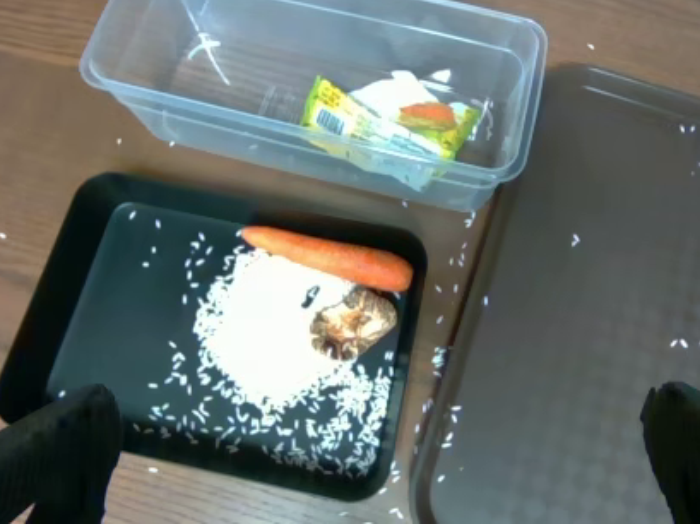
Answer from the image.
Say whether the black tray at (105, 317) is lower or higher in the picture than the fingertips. higher
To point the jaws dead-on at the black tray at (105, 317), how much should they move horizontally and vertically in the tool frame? left by 21.3 centimetres, down by 18.2 centimetres
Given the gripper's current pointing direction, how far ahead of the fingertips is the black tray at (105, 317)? 27.2 centimetres
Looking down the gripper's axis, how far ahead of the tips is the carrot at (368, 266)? 28.3 centimetres
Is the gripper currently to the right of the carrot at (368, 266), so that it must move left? yes
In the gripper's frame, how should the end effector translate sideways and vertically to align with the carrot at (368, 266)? left by 1.2 centimetres, down by 14.2 centimetres
